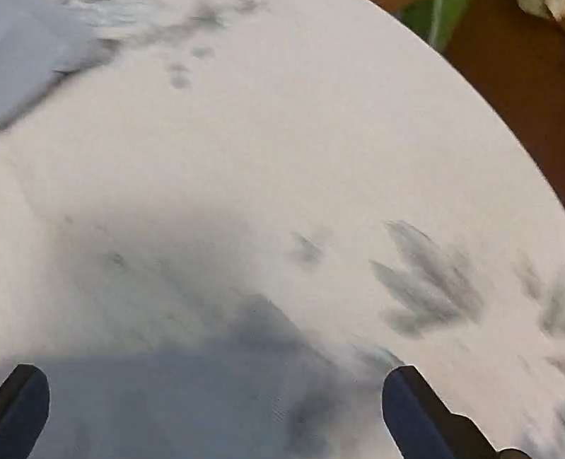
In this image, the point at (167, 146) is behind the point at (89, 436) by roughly 7.2 cm.
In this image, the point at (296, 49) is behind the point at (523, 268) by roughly 5.9 cm.
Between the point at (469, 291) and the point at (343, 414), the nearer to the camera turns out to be the point at (343, 414).
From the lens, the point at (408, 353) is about 18.8 cm away.
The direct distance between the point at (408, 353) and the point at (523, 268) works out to 8.9 cm.
